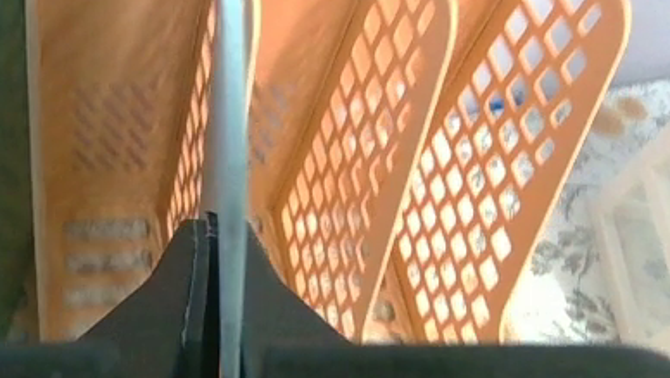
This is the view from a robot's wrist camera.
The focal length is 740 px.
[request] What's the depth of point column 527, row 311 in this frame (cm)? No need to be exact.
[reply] Approximately 56 cm
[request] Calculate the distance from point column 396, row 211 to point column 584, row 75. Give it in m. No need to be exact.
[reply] Approximately 0.10 m
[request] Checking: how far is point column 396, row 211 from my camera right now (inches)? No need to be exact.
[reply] Approximately 14 in
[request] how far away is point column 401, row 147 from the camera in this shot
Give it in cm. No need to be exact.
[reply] Approximately 34 cm
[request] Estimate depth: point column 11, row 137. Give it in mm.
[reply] Approximately 322 mm
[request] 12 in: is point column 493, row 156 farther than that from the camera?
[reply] Yes
